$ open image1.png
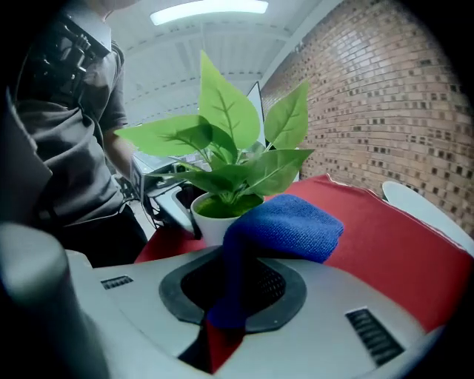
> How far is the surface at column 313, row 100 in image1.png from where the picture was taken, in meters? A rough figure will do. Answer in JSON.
{"answer_m": 1.2}
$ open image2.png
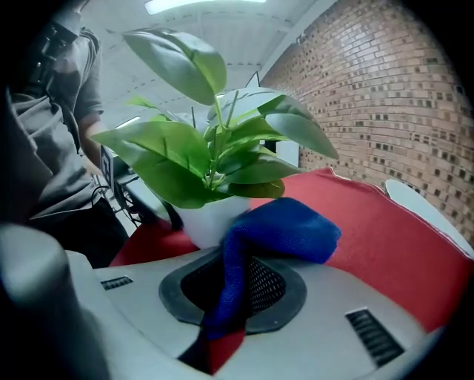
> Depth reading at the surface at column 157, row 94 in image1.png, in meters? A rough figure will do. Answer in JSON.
{"answer_m": 2.6}
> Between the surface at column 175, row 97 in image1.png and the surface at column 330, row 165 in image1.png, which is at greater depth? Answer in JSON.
{"answer": "surface at column 175, row 97 in image1.png"}
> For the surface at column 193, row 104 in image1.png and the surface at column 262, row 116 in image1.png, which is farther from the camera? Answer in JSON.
{"answer": "surface at column 193, row 104 in image1.png"}
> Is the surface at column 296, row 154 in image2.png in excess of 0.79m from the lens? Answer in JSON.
{"answer": true}
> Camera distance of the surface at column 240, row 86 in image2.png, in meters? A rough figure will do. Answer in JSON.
{"answer_m": 3.6}
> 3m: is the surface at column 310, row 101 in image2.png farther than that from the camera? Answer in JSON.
{"answer": false}
